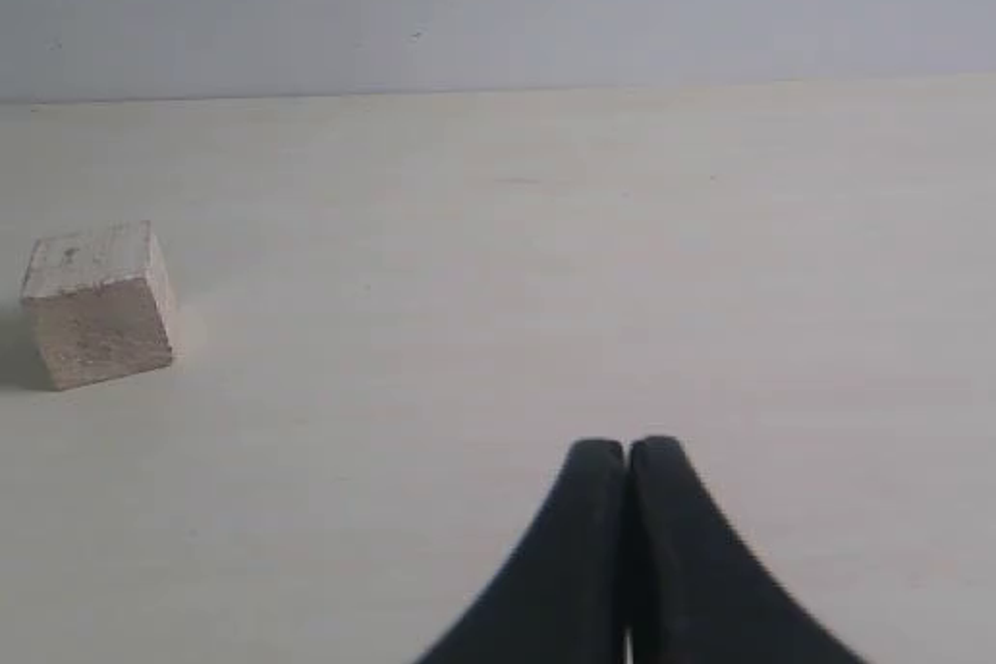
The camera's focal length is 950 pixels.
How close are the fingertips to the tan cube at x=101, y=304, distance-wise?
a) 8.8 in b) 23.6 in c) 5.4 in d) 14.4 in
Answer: d) 14.4 in
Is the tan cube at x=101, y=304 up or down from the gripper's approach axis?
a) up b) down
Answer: b) down
